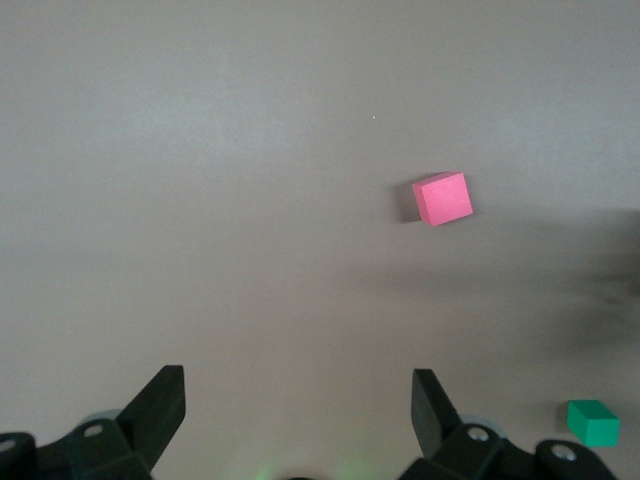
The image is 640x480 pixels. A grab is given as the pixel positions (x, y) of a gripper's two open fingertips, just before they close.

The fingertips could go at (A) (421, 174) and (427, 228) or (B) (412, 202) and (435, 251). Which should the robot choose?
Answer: A

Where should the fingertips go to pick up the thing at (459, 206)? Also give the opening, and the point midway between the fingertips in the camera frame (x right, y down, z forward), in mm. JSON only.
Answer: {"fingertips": [[427, 172], [449, 223]], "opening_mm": 83, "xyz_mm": [169, -67, 564]}

